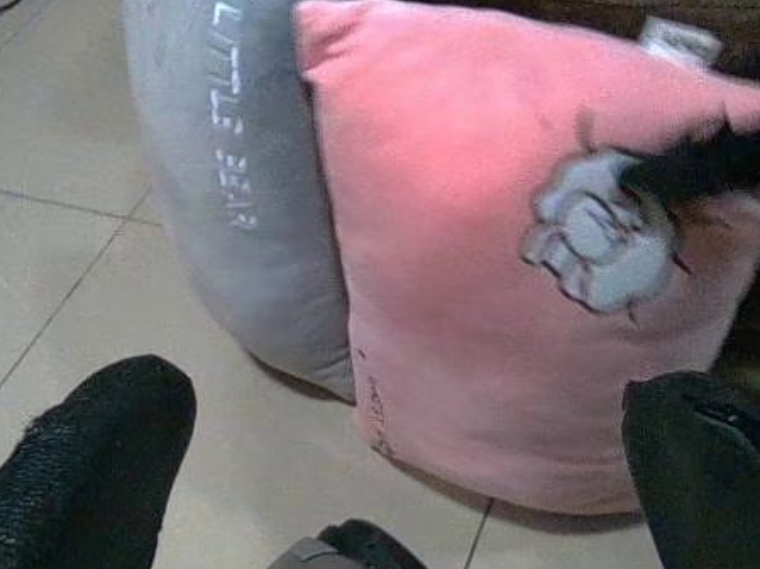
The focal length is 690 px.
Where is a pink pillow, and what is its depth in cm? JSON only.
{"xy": [517, 290], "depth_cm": 37.5}
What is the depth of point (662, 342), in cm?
37.5
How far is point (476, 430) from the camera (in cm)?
47.8
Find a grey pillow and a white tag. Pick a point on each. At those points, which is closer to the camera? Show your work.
Grey pillow: pixel (224, 107), depth: about 43.8 cm
White tag: pixel (686, 44), depth: about 33.5 cm
Compare the depths: 33.5 < 43.8
Answer: white tag
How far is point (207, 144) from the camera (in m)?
0.46
